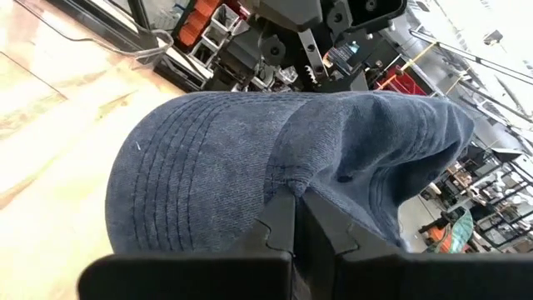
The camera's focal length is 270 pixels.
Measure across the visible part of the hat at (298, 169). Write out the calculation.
Actual span: about 18.0 cm
Edges: (110, 174), (445, 166)
Span in the image = sqrt((445 - 110)^2 + (174 - 166)^2) = 335 px
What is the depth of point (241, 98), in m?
0.134
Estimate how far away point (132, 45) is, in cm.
52.7
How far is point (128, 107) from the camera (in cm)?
42.5
